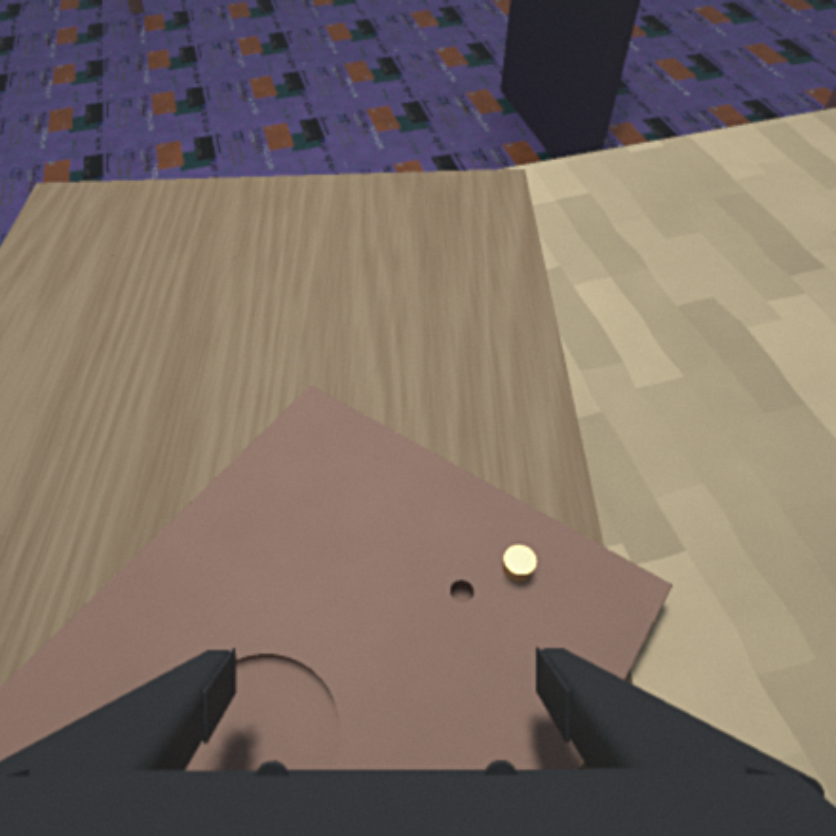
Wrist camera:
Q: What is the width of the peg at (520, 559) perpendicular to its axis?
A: 10 mm
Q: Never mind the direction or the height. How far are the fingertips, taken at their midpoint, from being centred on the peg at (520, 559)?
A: 60 mm
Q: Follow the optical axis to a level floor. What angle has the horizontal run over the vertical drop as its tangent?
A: 39°
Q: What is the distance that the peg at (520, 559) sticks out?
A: 6 mm
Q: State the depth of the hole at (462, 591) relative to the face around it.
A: 6 mm
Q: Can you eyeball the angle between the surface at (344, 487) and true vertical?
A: 90°
